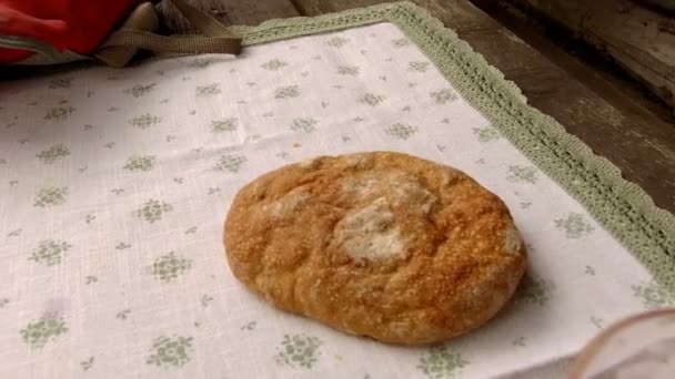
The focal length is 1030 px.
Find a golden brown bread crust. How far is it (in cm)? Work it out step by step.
Pixel: (375, 245)
Edge pixels: (227, 225), (524, 267)
Apparent span = √((524 - 227)² + (267 - 225)²) = 300 px
Actual span ≈ 20.9 cm
Distance from the camera = focal length × actual span / apparent span = 1030 × 20.9 / 300 = 71.8 cm
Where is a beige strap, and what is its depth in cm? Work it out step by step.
Pixel: (173, 42)
Edge pixels: (106, 40), (240, 47)
Apparent span = √((240 - 106)² + (47 - 40)²) = 134 px
Actual span ≈ 13.4 cm
Distance from the camera = focal length × actual span / apparent span = 1030 × 13.4 / 134 = 103.0 cm
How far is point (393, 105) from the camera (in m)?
0.947
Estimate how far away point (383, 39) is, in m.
1.065
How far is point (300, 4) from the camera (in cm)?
116.6
